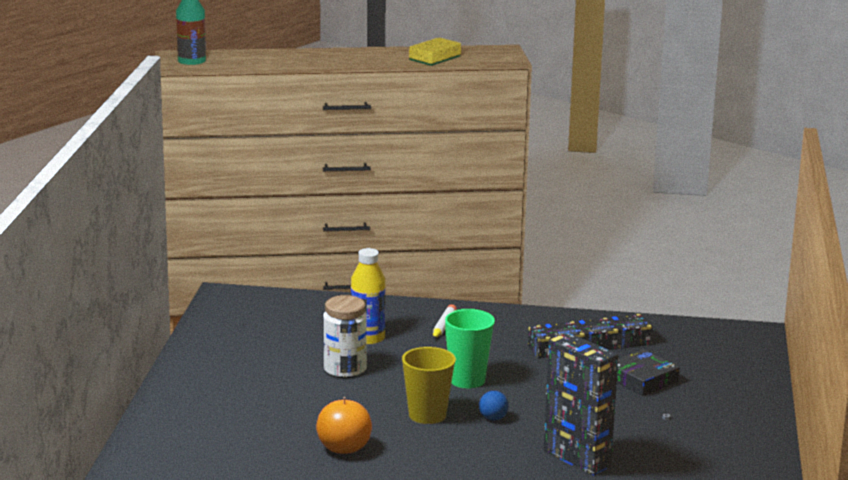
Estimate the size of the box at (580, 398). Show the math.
True span ≈ 18.1 cm
Edge pixels: (576, 466), (584, 340)
Span in pixels = √((584 - 576)² + (466 - 340)²) = 126 px
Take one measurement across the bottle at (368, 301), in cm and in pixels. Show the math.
True span ≈ 15.2 cm
Edge pixels: (368, 249), (368, 343)
Span in pixels = 343 - 249 = 94 px
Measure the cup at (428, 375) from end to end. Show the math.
True span ≈ 11.2 cm
Edge pixels: (428, 347), (428, 423)
Span in pixels = 423 - 347 = 76 px
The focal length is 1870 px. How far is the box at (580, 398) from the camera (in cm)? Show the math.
Depth = focal length · true span / span in pixels = 1870 · 18.1 / 126 = 268.6 cm
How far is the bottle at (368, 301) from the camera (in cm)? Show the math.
Depth = focal length · true span / span in pixels = 1870 · 15.2 / 94 = 302.4 cm
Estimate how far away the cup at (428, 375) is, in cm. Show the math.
Depth = focal length · true span / span in pixels = 1870 · 11.2 / 76 = 275.6 cm
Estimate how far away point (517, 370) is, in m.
2.871
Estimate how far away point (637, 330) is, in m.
2.944
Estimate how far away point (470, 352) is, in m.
2.781
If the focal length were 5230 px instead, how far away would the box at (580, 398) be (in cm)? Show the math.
Depth = focal length · true span / span in pixels = 5230 · 18.1 / 126 = 751.3 cm
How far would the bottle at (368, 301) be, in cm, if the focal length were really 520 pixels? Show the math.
Depth = focal length · true span / span in pixels = 520 · 15.2 / 94 = 84.1 cm
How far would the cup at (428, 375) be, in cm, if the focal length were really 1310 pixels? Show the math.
Depth = focal length · true span / span in pixels = 1310 · 11.2 / 76 = 193.1 cm
